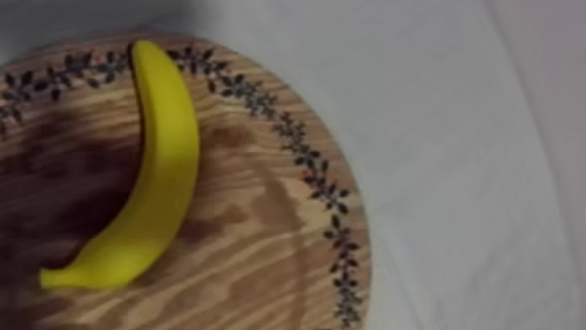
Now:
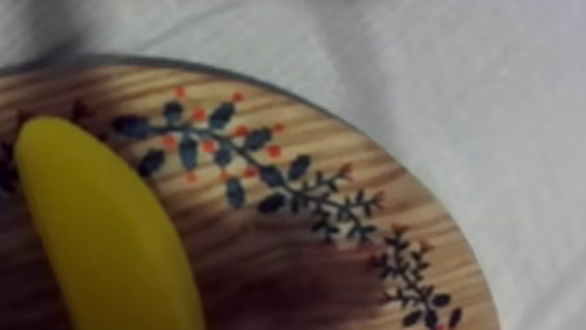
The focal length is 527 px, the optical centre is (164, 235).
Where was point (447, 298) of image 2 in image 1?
[318, 153]
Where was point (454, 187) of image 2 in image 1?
[319, 104]
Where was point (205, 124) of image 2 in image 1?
[200, 57]
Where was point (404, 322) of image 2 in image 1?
[295, 162]
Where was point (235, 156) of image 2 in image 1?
[212, 71]
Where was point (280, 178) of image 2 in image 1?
[230, 82]
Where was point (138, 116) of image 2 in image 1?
[174, 51]
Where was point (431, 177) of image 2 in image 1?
[306, 97]
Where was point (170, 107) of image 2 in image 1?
[187, 48]
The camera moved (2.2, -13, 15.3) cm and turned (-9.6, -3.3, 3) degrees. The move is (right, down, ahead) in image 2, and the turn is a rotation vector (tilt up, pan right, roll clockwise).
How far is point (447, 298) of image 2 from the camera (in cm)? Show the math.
In image 1: (318, 153)
Lens distortion: too large to triangulate
Estimated depth ≈ 14.8 cm
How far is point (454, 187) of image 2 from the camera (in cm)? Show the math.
In image 1: (319, 104)
Lens distortion: too large to triangulate
Estimated depth ≈ 14.9 cm
